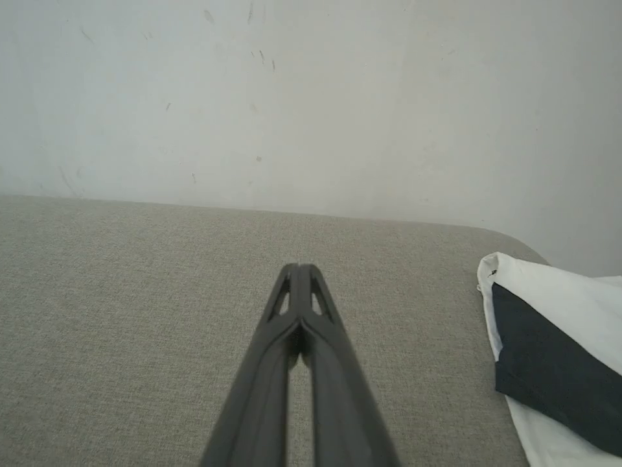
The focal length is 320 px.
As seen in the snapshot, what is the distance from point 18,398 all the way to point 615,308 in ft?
1.531

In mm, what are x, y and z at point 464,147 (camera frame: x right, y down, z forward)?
(261, -146, 550)

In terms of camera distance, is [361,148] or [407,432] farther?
[361,148]

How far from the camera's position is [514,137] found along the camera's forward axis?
541 mm

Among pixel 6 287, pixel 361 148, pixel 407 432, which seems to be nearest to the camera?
pixel 407 432

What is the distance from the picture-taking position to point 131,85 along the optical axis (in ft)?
1.654

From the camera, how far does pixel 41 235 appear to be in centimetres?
35.6

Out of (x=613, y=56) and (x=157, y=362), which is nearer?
(x=157, y=362)

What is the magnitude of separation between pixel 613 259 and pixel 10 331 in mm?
962

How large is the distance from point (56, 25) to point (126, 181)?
261 mm

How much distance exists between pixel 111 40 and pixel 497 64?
0.590 meters

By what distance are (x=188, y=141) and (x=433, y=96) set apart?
16.31 inches

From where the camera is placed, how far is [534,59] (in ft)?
1.570

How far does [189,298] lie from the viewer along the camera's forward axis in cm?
28.2

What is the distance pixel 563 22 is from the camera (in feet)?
1.478

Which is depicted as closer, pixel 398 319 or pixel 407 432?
pixel 407 432

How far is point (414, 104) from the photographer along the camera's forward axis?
51.5cm

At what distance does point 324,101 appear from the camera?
51.4 cm

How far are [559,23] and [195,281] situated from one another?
1.974 ft

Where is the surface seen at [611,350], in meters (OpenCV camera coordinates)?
(0.233, 0.091, 0.246)

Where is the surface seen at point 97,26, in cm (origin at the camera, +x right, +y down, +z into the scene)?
(-32.3, -31.3, 46.0)

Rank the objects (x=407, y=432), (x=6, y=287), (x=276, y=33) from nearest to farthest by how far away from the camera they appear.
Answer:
1. (x=407, y=432)
2. (x=6, y=287)
3. (x=276, y=33)

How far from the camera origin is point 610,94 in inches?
19.72
